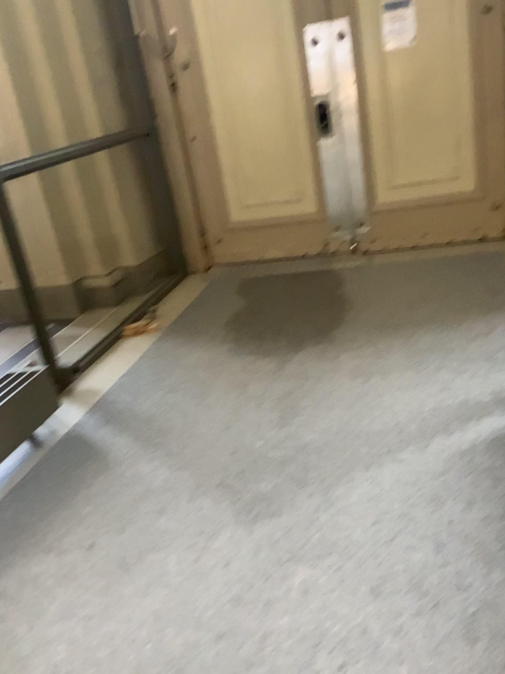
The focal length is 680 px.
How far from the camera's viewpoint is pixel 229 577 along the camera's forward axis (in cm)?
203

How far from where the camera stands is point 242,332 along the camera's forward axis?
4.01 metres

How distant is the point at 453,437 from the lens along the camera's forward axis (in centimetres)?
256

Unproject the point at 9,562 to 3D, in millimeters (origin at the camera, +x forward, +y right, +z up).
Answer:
(2300, -824, -764)

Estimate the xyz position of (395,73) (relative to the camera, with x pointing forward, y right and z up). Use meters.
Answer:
(4.63, 0.98, 1.80)

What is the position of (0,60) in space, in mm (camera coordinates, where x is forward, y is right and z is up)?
(4279, -1566, 1714)

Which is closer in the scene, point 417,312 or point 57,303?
point 417,312

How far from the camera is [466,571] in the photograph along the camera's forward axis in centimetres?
189

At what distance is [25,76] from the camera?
469cm

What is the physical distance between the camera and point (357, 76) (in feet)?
15.6

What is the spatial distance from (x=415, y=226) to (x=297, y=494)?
3105mm

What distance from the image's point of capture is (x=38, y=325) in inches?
139

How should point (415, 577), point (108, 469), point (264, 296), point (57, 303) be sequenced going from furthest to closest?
point (57, 303) → point (264, 296) → point (108, 469) → point (415, 577)

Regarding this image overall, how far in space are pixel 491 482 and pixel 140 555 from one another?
1.19 m

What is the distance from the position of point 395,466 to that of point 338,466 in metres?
0.21

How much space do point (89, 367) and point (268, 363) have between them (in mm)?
1094

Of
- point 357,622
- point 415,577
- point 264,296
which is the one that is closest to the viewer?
point 357,622

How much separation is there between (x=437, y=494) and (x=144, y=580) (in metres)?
1.00

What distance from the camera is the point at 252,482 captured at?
8.23ft

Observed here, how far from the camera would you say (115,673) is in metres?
1.76

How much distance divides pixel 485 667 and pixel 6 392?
2129 mm

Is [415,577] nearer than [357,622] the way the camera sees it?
No
